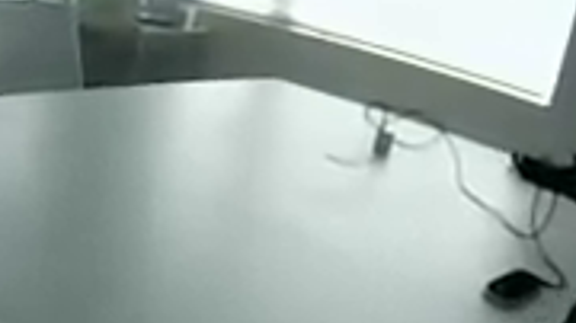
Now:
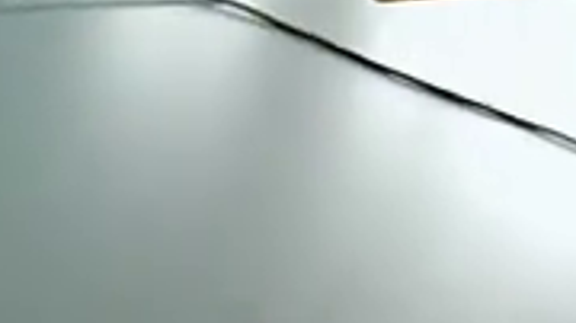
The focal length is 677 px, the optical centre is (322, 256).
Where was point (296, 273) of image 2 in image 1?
out of view
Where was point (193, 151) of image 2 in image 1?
out of view
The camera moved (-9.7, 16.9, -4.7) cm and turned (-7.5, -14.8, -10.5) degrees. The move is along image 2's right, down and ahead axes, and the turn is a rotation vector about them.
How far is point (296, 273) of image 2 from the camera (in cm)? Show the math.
Match in image 1: out of view, so can't triangulate
Depth by eye ≈ 30.7 cm
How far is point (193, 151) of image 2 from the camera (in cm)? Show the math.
Match in image 1: out of view, so can't triangulate
Depth by eye ≈ 37.4 cm
